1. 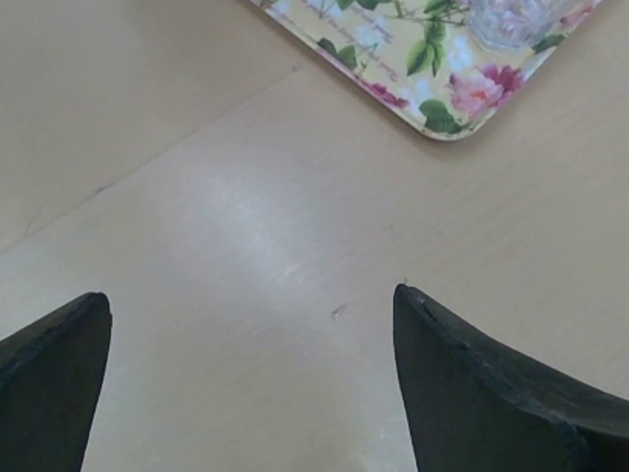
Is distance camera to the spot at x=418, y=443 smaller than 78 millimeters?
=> No
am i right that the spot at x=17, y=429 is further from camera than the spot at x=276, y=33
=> No
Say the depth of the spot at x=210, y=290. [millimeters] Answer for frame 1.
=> 340 millimeters
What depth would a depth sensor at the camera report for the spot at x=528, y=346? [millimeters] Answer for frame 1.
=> 330 millimeters
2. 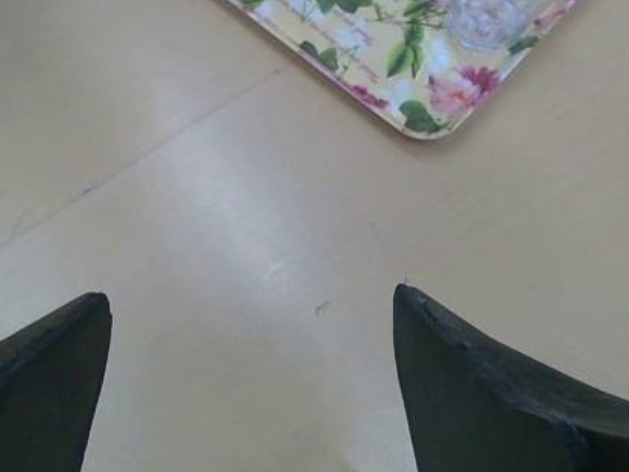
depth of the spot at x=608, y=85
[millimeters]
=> 378 millimeters
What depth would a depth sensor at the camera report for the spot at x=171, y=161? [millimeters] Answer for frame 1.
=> 361 millimeters
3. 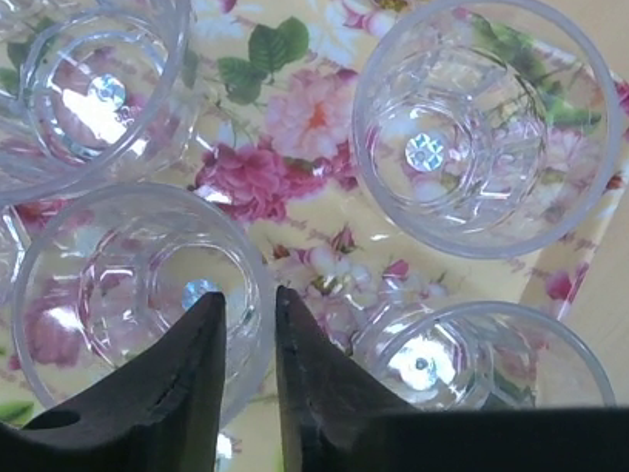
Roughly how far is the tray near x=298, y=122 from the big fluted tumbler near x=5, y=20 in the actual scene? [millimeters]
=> 112 millimeters
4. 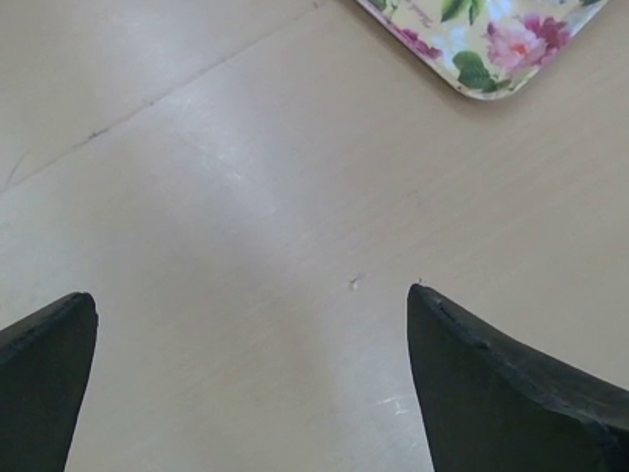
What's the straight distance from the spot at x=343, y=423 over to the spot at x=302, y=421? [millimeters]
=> 20 millimeters
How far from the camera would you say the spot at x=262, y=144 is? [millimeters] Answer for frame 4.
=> 321 millimeters
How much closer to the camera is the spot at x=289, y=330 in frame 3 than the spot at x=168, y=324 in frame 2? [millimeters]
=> 227 millimeters
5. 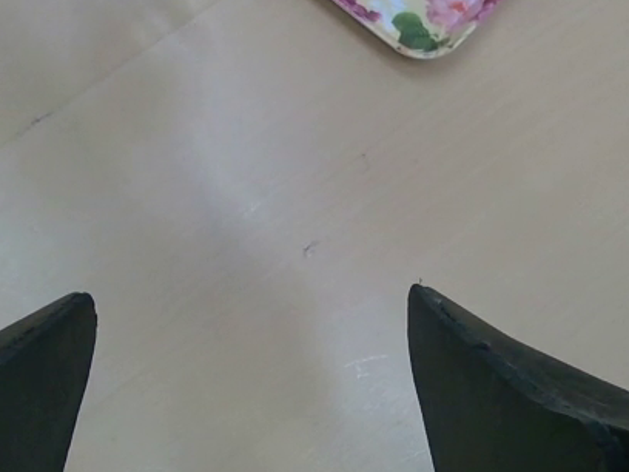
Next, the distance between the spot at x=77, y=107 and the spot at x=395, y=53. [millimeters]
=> 171 millimeters
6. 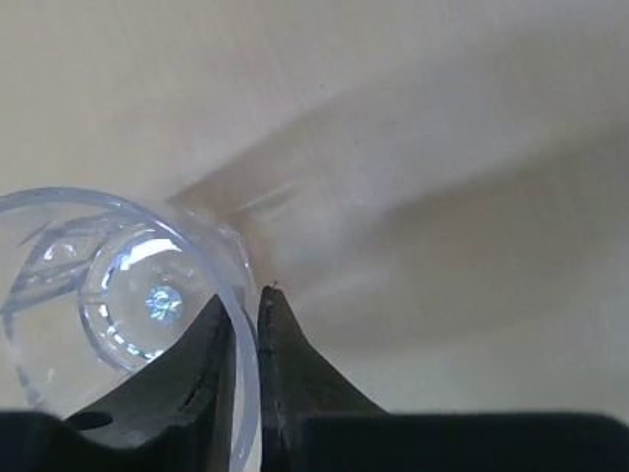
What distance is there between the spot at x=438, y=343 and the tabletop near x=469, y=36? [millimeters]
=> 94 millimeters
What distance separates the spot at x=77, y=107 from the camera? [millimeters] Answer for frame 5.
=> 312 millimeters
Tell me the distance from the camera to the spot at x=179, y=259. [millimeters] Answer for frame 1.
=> 345 millimeters
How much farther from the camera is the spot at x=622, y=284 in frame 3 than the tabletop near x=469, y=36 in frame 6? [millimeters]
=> 48 millimeters
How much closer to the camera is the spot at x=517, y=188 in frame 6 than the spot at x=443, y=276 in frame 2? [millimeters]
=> 167 millimeters
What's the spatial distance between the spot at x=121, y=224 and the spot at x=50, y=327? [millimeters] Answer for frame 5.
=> 198 millimeters
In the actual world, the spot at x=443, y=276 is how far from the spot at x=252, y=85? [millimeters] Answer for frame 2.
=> 165 millimeters
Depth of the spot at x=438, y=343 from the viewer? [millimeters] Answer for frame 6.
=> 198 millimeters
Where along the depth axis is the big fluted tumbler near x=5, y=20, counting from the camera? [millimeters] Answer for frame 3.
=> 209 millimeters
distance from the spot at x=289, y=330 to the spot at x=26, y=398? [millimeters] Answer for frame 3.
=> 148 millimeters
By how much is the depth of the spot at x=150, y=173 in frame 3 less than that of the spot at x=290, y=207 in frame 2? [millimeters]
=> 146 millimeters
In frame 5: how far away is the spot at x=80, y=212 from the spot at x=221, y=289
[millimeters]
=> 83 millimeters
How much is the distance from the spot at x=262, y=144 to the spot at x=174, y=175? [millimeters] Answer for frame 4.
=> 49 millimeters
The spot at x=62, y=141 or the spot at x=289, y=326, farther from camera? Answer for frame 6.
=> The spot at x=62, y=141
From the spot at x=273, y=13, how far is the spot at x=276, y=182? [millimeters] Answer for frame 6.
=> 55 millimeters
